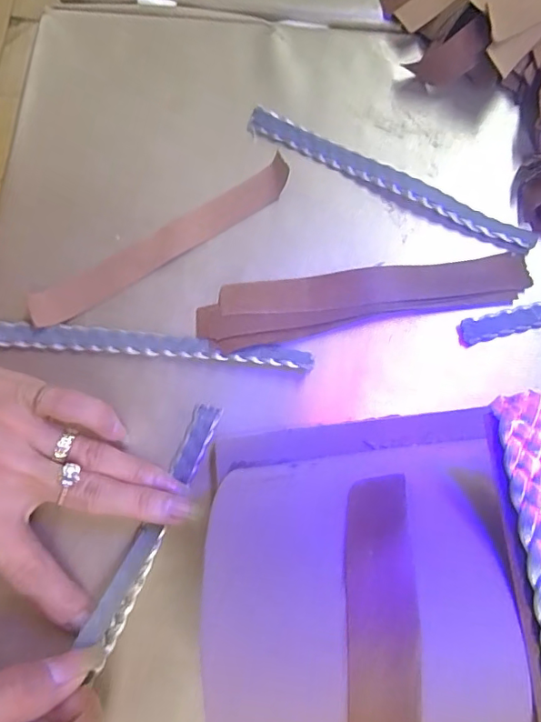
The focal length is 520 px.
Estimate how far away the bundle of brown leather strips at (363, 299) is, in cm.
27.8
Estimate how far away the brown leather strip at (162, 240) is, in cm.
28.3
